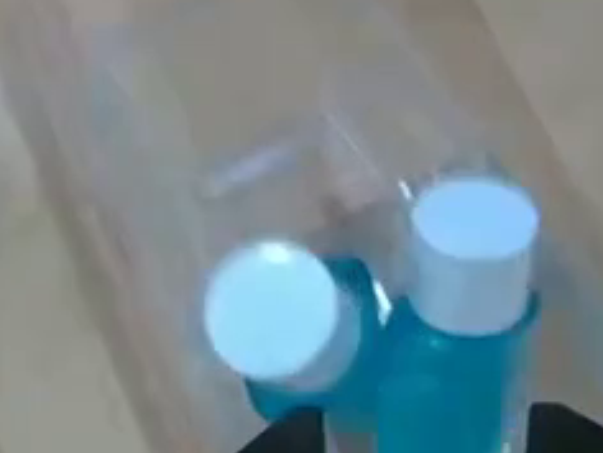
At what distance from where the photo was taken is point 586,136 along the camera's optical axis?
23.5cm

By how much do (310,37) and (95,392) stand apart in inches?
4.70

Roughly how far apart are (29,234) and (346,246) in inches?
3.55

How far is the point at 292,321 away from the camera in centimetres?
12.9

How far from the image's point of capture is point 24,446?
22.3 cm

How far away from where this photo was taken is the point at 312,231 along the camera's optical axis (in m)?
0.233

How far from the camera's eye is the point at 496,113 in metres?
0.239

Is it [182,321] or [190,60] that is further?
[190,60]

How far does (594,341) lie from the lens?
0.219m

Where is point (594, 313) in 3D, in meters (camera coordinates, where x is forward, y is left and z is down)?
(0.221, -0.080, 0.024)

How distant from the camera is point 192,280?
232 millimetres

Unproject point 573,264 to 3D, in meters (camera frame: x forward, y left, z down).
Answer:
(0.225, -0.075, 0.011)

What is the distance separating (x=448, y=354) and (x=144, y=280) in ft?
0.372

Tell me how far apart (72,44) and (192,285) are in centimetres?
8.3

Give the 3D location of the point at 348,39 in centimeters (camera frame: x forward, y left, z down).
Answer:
(24.9, -1.4, -5.5)

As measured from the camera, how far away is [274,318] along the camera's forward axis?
0.129 meters

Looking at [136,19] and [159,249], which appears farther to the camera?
[136,19]

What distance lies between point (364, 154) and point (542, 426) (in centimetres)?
14.9

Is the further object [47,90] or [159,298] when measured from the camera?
[47,90]

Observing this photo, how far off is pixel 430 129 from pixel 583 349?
7.5cm

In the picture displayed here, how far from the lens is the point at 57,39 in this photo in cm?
25.6
